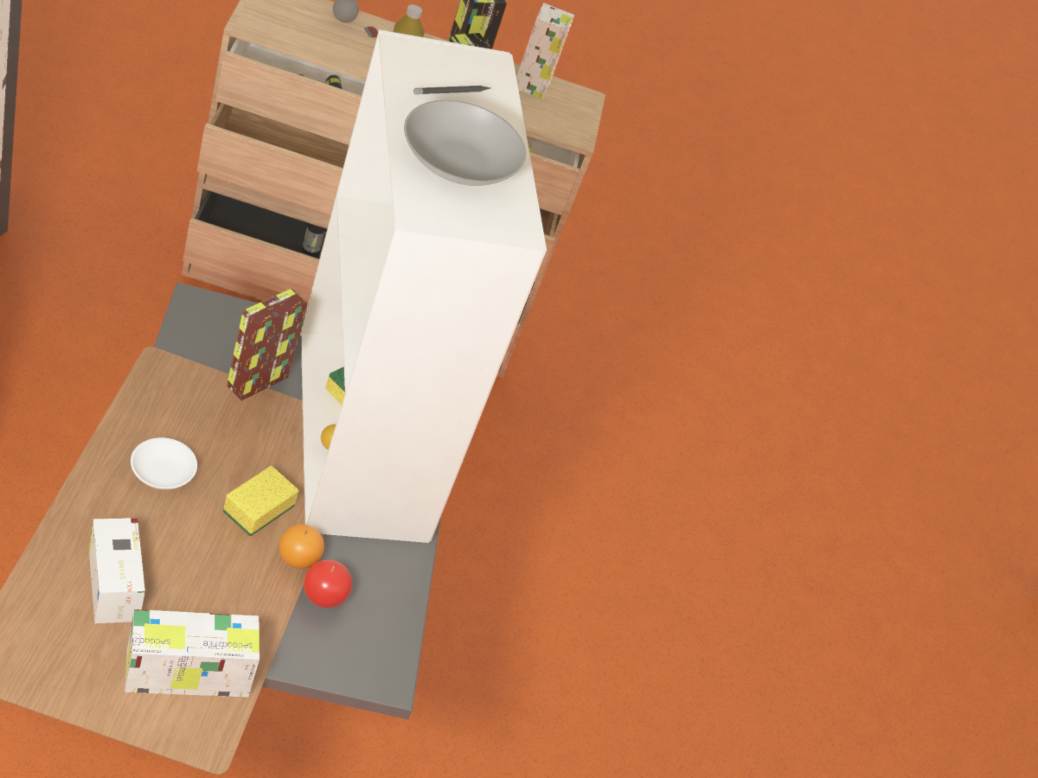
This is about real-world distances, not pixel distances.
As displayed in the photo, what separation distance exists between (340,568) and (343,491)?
0.114 metres

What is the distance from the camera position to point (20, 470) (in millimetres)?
3228

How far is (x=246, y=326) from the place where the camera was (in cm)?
235.5

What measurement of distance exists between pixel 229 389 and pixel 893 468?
6.885 feet

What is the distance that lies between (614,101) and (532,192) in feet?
9.285

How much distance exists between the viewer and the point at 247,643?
2045 millimetres

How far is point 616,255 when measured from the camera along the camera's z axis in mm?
4257

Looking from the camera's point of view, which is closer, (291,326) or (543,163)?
(291,326)

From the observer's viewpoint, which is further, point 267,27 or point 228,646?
point 267,27

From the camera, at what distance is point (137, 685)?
80.50 inches

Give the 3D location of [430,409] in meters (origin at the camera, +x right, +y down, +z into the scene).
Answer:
(-0.122, 0.028, 2.138)

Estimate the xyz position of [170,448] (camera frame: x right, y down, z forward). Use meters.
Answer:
(-0.524, 0.089, 2.332)

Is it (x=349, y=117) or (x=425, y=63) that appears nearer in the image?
(x=425, y=63)

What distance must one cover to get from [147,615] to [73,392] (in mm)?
1489

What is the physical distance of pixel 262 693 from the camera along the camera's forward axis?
303.5 cm

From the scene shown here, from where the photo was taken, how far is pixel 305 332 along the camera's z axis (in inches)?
101.60

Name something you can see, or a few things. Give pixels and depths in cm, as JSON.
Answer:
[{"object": "sponge", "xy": [260, 500], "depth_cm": 227.9}]

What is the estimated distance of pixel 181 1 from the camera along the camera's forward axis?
14.707 feet
